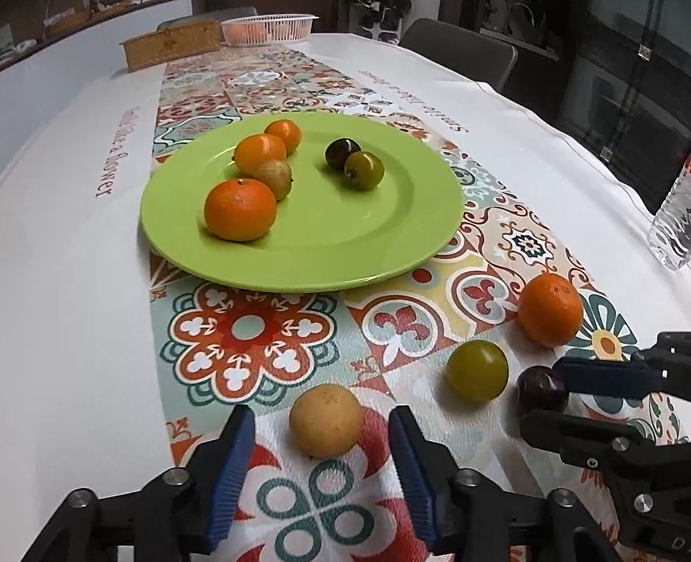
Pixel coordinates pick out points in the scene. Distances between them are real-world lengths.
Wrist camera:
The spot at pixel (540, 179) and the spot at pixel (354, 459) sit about 330 millimeters from each other.
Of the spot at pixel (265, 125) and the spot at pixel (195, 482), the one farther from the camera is the spot at pixel (265, 125).
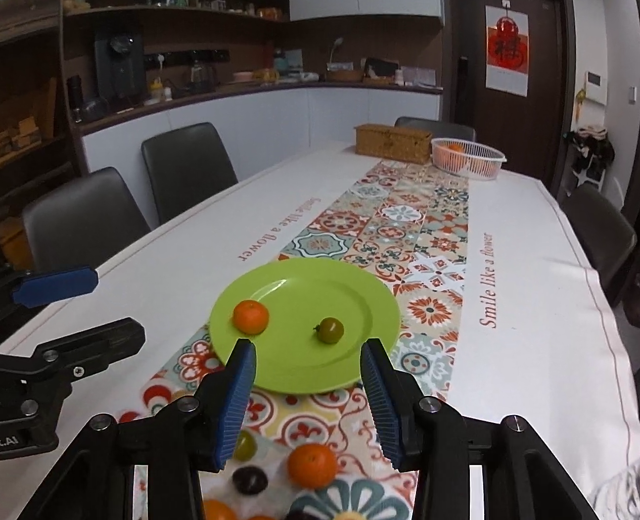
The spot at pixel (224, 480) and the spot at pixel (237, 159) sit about 1453 millimeters from each other.
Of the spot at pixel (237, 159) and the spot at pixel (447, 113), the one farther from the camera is the spot at pixel (447, 113).
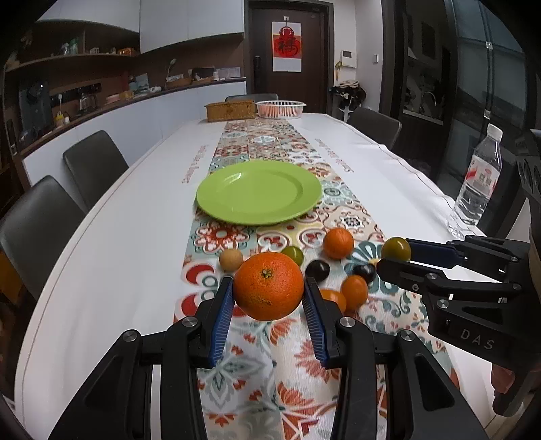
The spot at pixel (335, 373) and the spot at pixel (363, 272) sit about 112 millimeters from each other.
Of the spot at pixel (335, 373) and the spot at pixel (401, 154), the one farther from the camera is the spot at pixel (401, 154).
